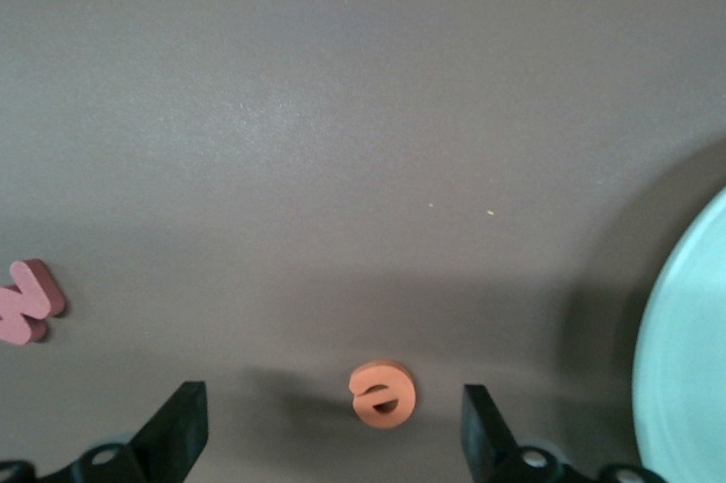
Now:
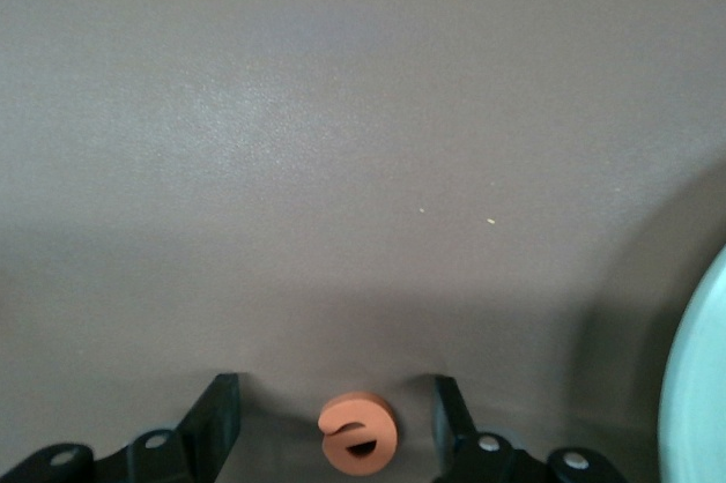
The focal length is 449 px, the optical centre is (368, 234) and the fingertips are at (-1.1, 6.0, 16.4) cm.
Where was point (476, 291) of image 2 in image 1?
[479, 273]
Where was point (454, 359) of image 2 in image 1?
[462, 331]
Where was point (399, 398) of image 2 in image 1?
[416, 364]
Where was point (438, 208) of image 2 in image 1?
[445, 203]
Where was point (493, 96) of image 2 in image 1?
[490, 103]
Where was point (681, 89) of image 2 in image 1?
[653, 93]
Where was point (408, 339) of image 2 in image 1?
[422, 314]
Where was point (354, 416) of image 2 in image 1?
[379, 379]
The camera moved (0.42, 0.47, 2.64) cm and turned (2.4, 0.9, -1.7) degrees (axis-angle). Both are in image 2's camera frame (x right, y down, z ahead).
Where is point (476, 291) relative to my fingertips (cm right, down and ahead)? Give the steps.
Same point in image 1: (479, 273)
Lens distortion: small
Corrected for the turn = (479, 273) rotated by (-2.4, -0.9, 1.7) degrees = (471, 295)
Shift in x = 471 - 476 = -5 px, too small to triangulate
Estimated depth: about 15.1 cm
Right of the camera = (x - centre x) * depth / focal length = (476 - 368) * 15.1 / 449 = 3.6 cm
Down from the camera = (y - centre y) * depth / focal length = (291 - 234) * 15.1 / 449 = 1.9 cm
Offset = (right, down, depth) - fingertips = (3.6, 1.9, 15.1) - (-1.1, 6.0, 16.4) = (4.7, -4.1, -1.3) cm
If I closed now, would that point be between the fingertips? no
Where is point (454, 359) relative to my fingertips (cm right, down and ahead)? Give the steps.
Same point in image 1: (462, 331)
Lens distortion: small
Corrected for the turn = (462, 331) rotated by (-2.4, -0.9, 1.7) degrees = (452, 353)
Shift in y = 353 - 359 = -6 px, too small to triangulate
Estimated depth: about 15.2 cm
Right of the camera = (x - centre x) * depth / focal length = (454 - 368) * 15.2 / 449 = 2.9 cm
Down from the camera = (y - centre y) * depth / focal length = (359 - 234) * 15.2 / 449 = 4.2 cm
Offset = (right, down, depth) - fingertips = (2.9, 4.2, 15.2) - (-1.1, 6.0, 16.4) = (4.0, -1.8, -1.2) cm
If I closed now, would that point be between the fingertips? maybe
